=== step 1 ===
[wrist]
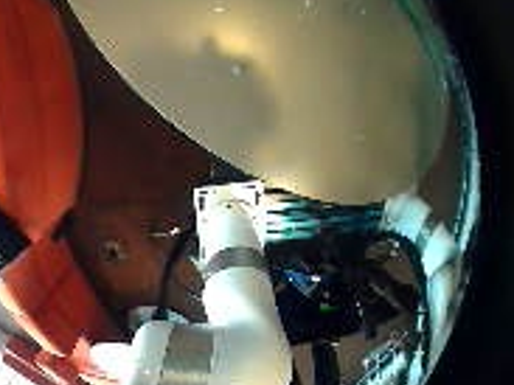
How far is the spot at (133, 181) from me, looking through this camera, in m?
The photo places the spot at (133, 181) at a depth of 0.989 meters.
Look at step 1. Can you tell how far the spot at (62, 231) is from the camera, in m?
Along the camera's viewing axis, the spot at (62, 231) is 0.902 meters out.
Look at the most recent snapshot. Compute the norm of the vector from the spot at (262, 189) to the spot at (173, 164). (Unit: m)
The actual distance between the spot at (262, 189) and the spot at (173, 164) is close to 0.738 meters.
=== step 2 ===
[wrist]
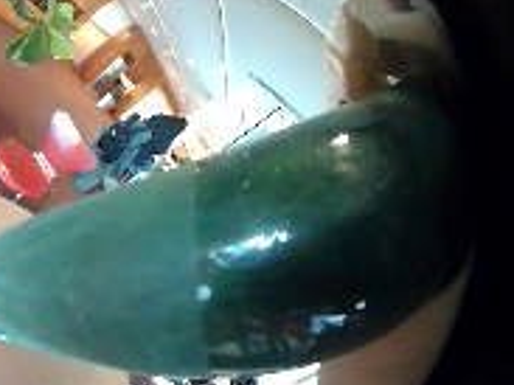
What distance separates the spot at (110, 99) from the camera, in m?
The camera is separated from the spot at (110, 99) by 4.865 meters.
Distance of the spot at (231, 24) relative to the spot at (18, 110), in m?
The actual distance between the spot at (18, 110) and the spot at (231, 24) is close to 3.172 meters.
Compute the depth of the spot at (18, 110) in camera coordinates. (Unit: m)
The camera sees the spot at (18, 110) at a depth of 1.201 meters.
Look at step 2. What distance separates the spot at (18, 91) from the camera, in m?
The spot at (18, 91) is at a depth of 1.318 meters.
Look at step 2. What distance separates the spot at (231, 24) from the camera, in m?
The spot at (231, 24) appears at a camera distance of 2.703 meters.
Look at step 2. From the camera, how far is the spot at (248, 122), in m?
The range from the camera to the spot at (248, 122) is 4.947 meters.
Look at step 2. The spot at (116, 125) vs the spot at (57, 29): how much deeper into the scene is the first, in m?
Measured from the camera, the spot at (116, 125) sits behind the spot at (57, 29) by 1.179 meters.
